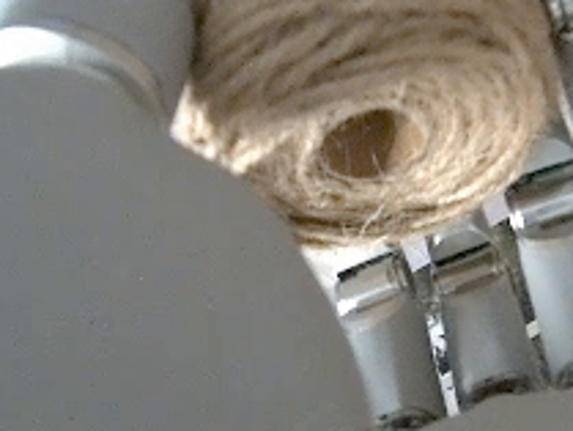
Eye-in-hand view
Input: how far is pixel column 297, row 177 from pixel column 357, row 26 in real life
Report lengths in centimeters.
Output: Roughly 2.4 cm.
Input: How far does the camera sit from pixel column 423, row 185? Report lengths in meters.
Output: Estimated at 0.104 m.
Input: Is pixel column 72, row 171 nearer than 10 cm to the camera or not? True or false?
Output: true
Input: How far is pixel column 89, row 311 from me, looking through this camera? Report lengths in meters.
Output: It's about 0.051 m away.
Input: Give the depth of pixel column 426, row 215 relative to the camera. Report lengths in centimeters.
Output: 10.9 cm, roughly.
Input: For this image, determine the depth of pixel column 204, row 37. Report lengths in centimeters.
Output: It's roughly 9.5 cm from the lens.
